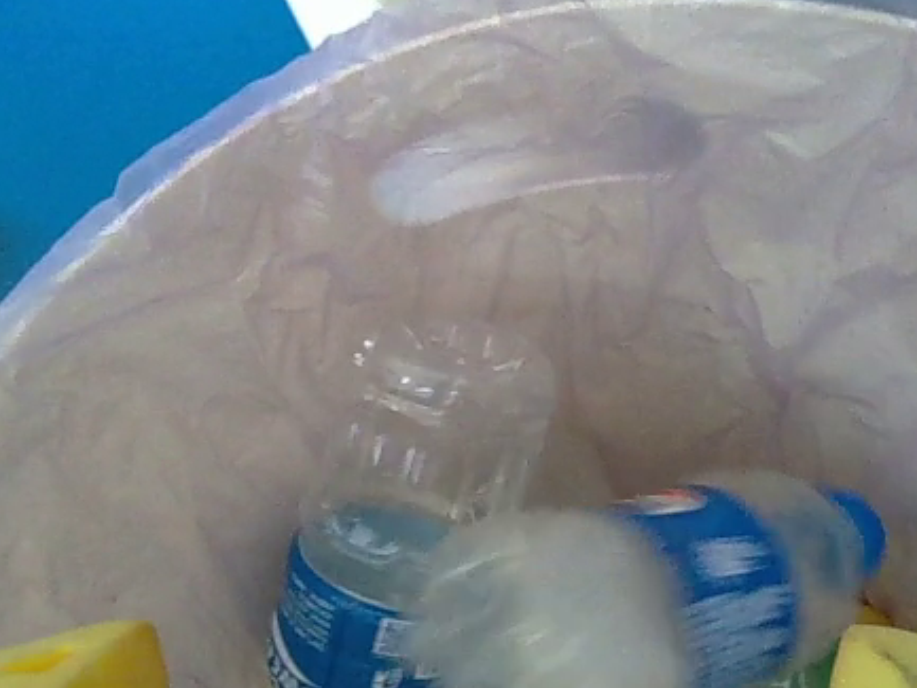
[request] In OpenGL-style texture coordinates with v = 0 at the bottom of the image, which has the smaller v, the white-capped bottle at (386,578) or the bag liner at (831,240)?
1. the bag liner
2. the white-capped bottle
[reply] 2
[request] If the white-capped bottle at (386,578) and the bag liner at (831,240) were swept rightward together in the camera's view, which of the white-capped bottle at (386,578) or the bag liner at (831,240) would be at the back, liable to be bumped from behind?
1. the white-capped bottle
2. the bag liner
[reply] 1
